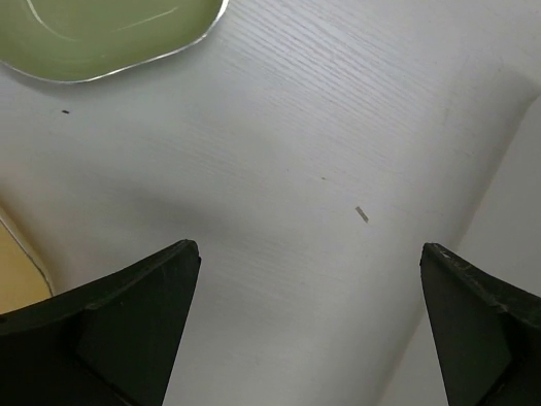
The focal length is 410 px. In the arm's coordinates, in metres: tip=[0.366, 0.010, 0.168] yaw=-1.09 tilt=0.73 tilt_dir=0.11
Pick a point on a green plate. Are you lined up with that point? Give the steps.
Green plate: at (86, 17)
Where the gripper would land, going straight down: (251, 185)
Error right in the image ≈ -0.097 m
Error up in the image ≈ 0.110 m
Image right, in the arm's axes = (cos(yaw), sin(yaw)) = (cos(-1.09), sin(-1.09)) = (0.462, -0.887)
Image up, in the arm's axes = (-sin(yaw), cos(yaw)) = (0.887, 0.462)
Move = error right × image right + error up × image up = -0.097 × (0.462, -0.887) + 0.110 × (0.887, 0.462) = (0.053, 0.137) m
New position = tip + move = (0.366, 0.010) + (0.053, 0.137) = (0.419, 0.147) m
Length of the move = √(0.053² + 0.137²) = 0.147 m
Lined up (within 0.02 m)? 0.147 ≥ 0.02, so no
